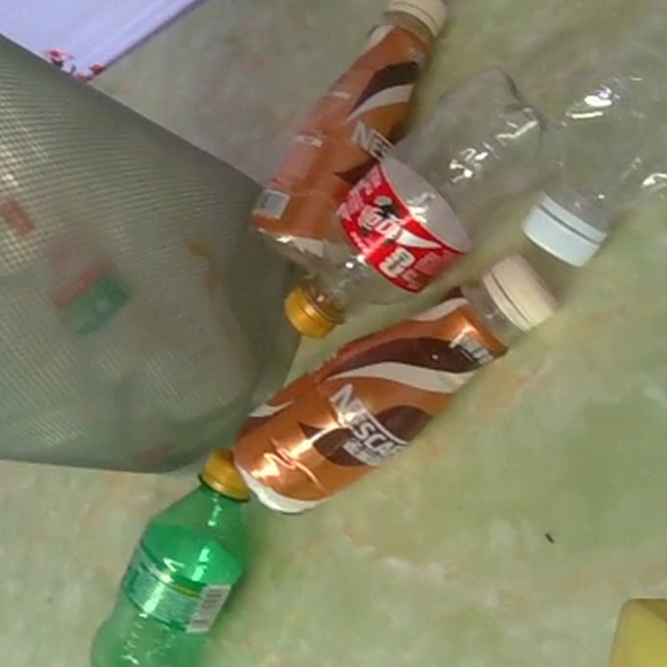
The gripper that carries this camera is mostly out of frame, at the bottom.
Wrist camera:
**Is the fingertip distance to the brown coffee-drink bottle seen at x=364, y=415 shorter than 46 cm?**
yes

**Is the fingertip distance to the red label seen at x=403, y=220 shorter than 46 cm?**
yes

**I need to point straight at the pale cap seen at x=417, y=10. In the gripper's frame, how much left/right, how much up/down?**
8.5 cm to the right, then 6.6 cm up

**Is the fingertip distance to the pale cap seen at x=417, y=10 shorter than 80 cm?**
yes

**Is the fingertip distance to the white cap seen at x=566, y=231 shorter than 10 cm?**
no

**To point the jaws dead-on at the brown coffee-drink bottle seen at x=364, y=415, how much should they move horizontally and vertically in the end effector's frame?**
4.4 cm to the right, then 10.0 cm down

